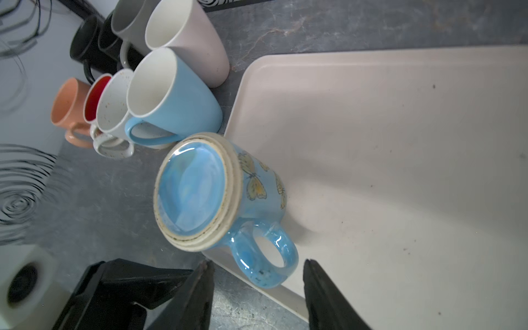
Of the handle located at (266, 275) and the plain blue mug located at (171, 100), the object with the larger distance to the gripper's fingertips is the plain blue mug.
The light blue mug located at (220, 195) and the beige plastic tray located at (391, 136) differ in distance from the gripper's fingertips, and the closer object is the light blue mug.
